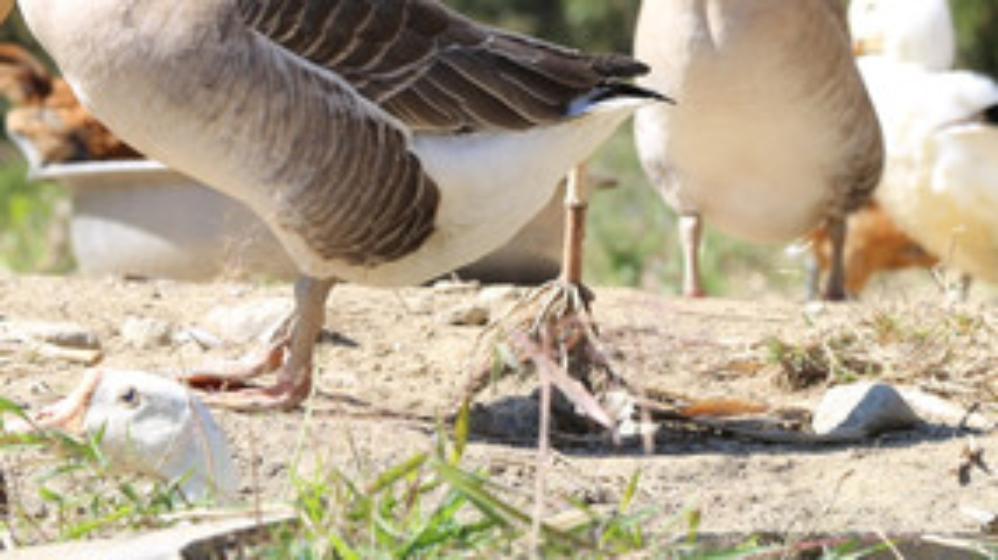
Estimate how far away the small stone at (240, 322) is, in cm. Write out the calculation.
Edges: (187, 326), (289, 316)
Real size ≈ 21.9 cm
Size in pixels = √((289 - 187)² + (326 - 316)²) = 102 px
Focal length ≈ 4710 px
Depth = focal length · real size / size in pixels = 4710 · 21.9 / 102 = 1011.3 cm
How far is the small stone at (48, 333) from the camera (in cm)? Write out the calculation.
Edges: (0, 327), (100, 340)
Real size ≈ 21.5 cm
Size in pixels = √((100 - 0)² + (340 - 327)²) = 101 px
Depth = focal length · real size / size in pixels = 4710 · 21.5 / 101 = 1002.6 cm
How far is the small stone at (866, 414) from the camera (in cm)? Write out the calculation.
Edges: (811, 427), (914, 408)
Real size ≈ 20.1 cm
Size in pixels = √((914 - 811)² + (427 - 408)²) = 105 px
Depth = focal length · real size / size in pixels = 4710 · 20.1 / 105 = 901.6 cm
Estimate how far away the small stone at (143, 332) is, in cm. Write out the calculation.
Edges: (118, 331), (174, 335)
Real size ≈ 11.9 cm
Size in pixels = √((174 - 118)² + (335 - 331)²) = 56 px
Depth = focal length · real size / size in pixels = 4710 · 11.9 / 56 = 1000.9 cm
